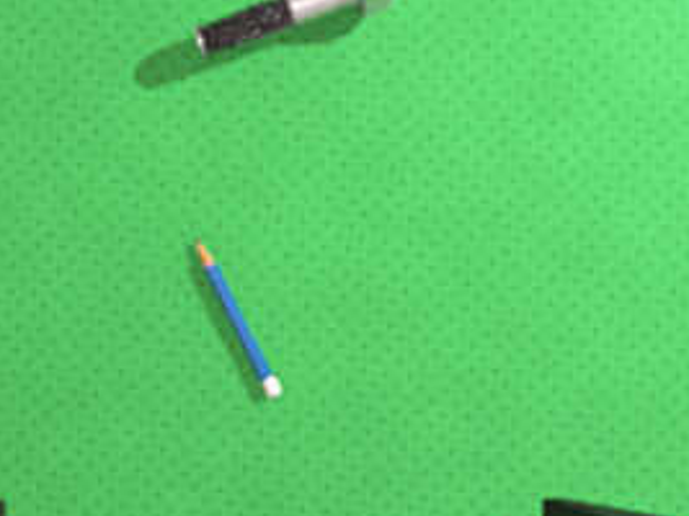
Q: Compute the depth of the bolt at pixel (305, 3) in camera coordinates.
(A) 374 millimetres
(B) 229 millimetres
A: (A)
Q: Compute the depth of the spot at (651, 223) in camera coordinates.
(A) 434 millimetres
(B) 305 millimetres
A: (A)
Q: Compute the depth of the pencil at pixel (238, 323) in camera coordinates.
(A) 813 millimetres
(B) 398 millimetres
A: (B)
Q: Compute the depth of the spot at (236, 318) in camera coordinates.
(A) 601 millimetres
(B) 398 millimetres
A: (B)
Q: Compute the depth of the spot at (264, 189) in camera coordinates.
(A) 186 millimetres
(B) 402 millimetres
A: (B)
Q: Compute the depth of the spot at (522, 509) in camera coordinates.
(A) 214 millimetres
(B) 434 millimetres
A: (B)
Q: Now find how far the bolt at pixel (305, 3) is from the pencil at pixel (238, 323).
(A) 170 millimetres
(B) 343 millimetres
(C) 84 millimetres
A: (A)
